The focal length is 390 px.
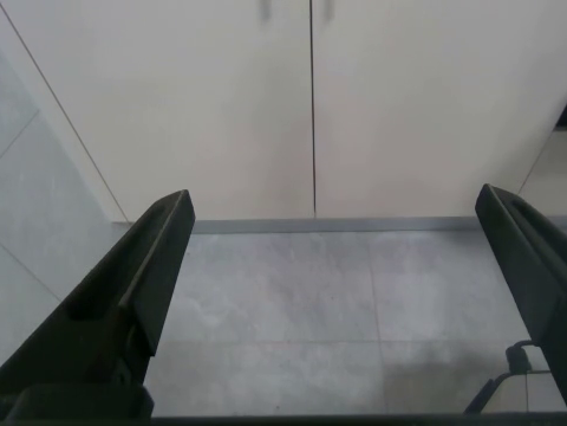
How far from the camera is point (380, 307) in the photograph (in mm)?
847

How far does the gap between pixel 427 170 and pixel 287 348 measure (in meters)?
0.46

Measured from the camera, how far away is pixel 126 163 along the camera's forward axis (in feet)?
2.47

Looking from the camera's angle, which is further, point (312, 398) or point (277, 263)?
point (277, 263)

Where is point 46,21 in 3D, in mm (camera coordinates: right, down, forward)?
(-324, -262, 551)

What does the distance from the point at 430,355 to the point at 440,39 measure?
59.1 cm

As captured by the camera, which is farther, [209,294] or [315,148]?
[209,294]

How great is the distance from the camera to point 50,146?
2.283 ft

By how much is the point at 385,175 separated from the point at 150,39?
1.524 ft

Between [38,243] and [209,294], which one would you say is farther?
[209,294]

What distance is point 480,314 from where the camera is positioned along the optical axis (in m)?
0.81

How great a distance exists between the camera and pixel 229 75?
0.60 meters

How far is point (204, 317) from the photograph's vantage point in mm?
870

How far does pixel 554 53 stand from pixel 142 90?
0.63 meters

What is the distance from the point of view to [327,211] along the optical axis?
83.6 centimetres

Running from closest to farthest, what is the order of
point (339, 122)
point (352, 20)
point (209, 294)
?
point (352, 20) < point (339, 122) < point (209, 294)

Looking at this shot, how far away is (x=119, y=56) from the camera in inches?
23.07

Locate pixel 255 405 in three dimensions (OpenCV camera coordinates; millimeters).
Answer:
(-52, 371, 742)

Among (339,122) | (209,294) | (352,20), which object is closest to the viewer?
(352,20)

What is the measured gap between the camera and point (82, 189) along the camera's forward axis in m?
0.79

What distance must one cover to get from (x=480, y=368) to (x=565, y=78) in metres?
0.55

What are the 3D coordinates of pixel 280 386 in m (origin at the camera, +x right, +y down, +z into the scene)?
(-0.004, 0.343, 0.760)

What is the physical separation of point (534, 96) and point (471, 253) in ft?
1.41
